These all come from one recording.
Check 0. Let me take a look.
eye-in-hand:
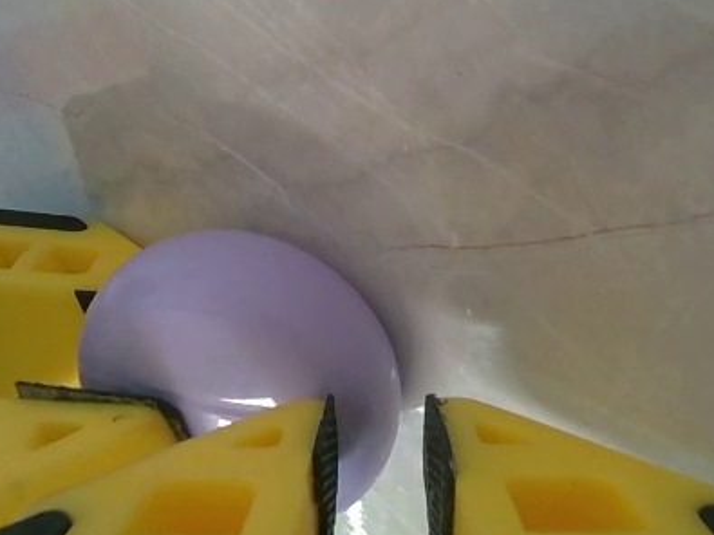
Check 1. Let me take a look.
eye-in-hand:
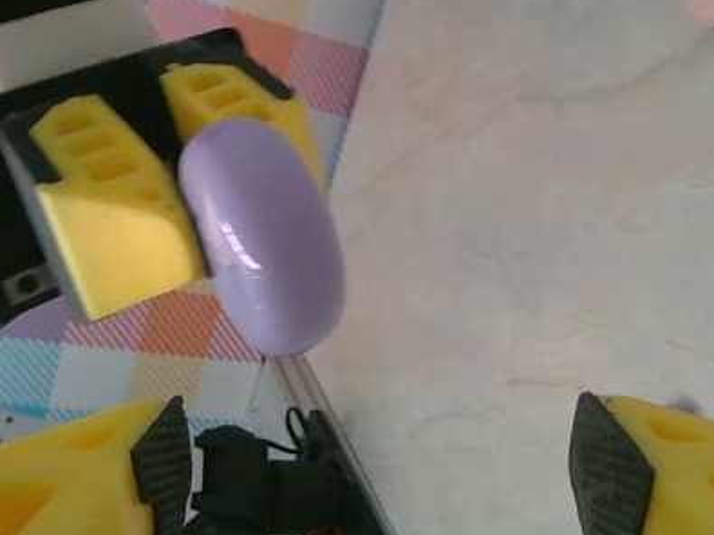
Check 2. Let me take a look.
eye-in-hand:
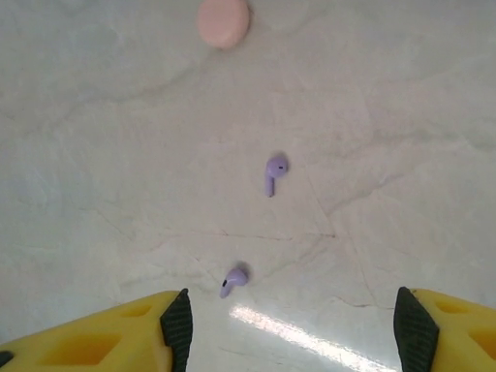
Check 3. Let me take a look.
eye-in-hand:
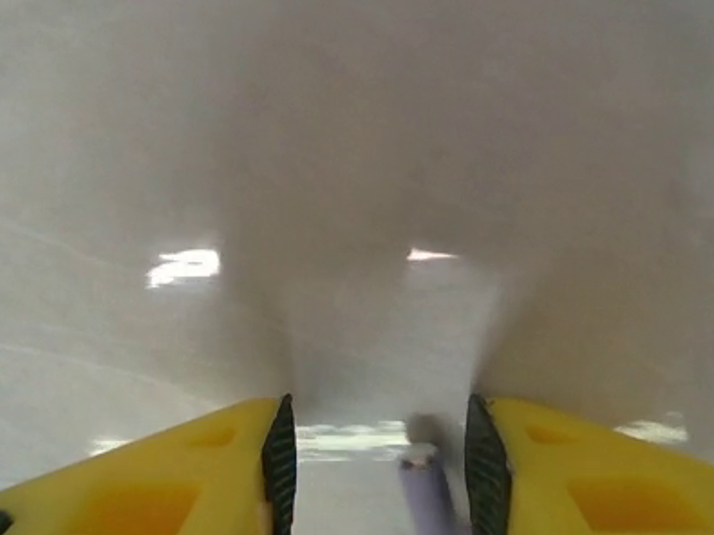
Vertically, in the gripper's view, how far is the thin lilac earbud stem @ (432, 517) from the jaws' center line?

0.6 in down

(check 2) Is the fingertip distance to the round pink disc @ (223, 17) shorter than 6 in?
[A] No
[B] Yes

A

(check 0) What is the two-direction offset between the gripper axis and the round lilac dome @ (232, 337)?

0.8 in left, 0.5 in up

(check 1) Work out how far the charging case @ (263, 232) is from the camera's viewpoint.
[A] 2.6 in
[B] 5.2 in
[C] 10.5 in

B

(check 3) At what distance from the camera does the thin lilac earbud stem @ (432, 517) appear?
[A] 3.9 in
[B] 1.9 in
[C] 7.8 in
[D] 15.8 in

A

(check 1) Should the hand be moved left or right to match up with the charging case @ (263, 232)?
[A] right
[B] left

B

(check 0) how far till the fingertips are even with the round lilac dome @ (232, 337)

0.2 in

